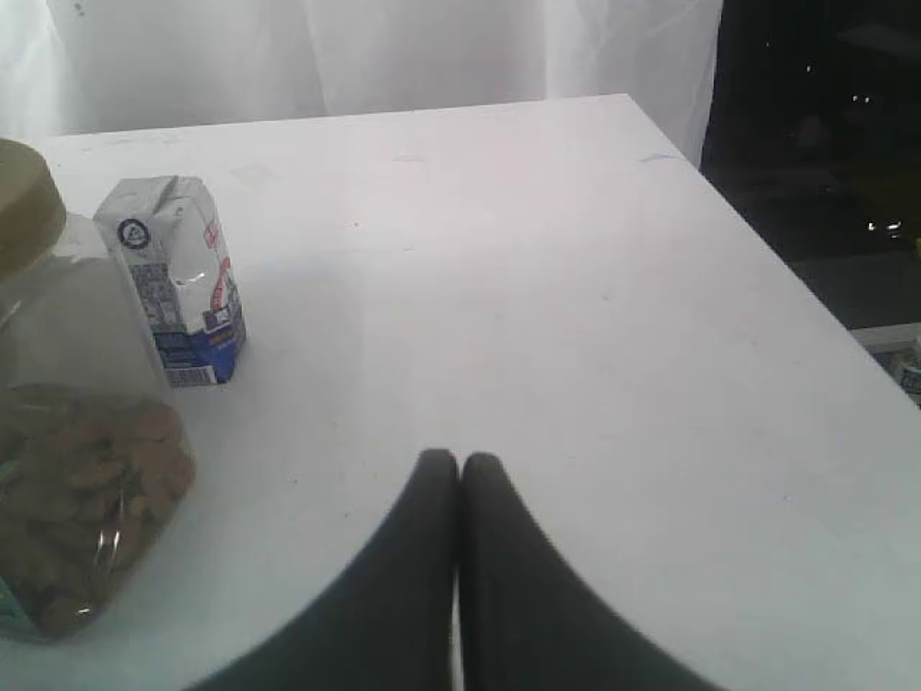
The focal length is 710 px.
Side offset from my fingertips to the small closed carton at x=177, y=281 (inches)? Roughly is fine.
5 left
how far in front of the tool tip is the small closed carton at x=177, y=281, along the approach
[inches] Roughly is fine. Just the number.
9
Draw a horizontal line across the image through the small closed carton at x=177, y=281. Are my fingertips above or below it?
below
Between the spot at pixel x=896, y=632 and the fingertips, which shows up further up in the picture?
the fingertips
